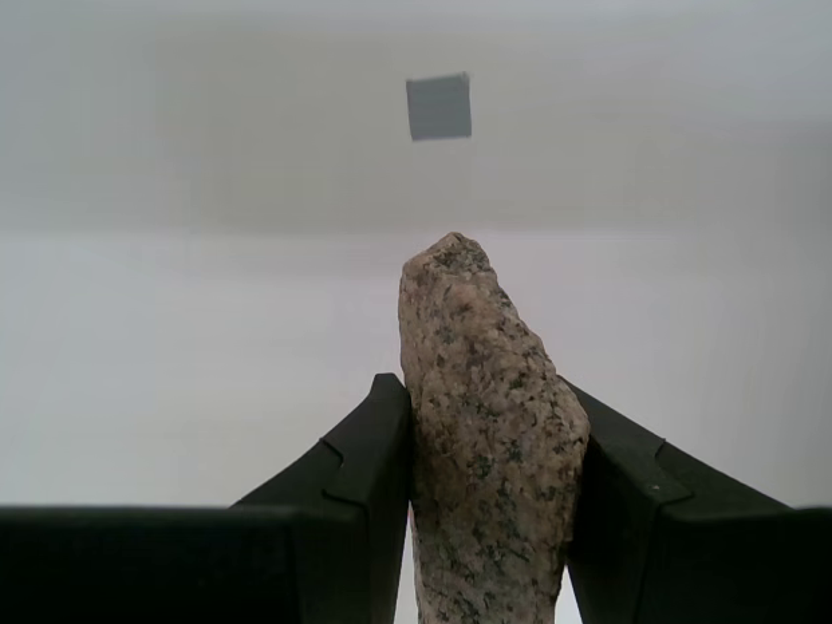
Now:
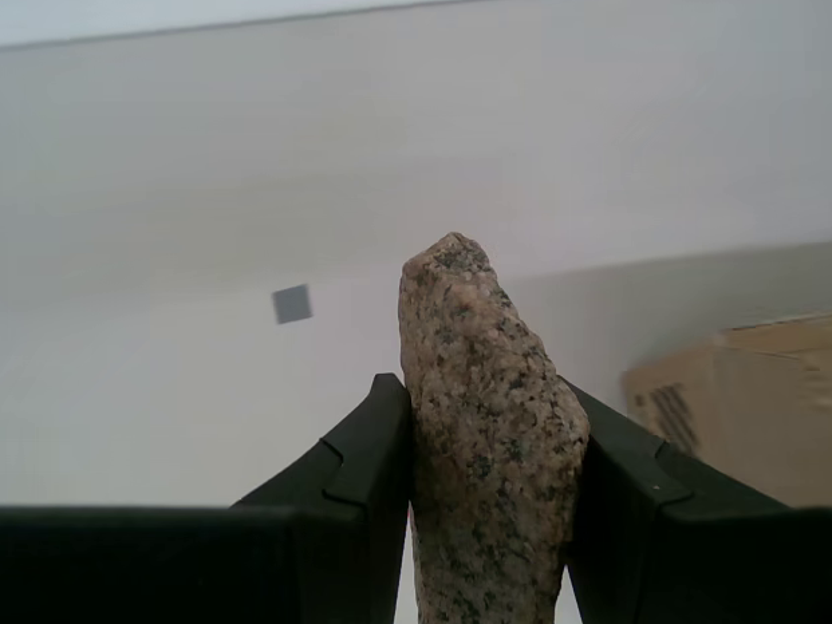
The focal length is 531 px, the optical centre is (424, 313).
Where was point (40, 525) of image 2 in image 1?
on the gripper
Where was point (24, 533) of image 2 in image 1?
on the gripper
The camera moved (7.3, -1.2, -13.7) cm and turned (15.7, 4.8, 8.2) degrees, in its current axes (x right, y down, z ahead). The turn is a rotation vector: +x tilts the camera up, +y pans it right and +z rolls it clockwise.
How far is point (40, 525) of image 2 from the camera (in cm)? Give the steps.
Match in image 1: it moves with the camera, so can't triangulate
Depth: about 3.5 cm
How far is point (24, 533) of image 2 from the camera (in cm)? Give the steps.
Match in image 1: it moves with the camera, so can't triangulate
Depth: about 3.5 cm
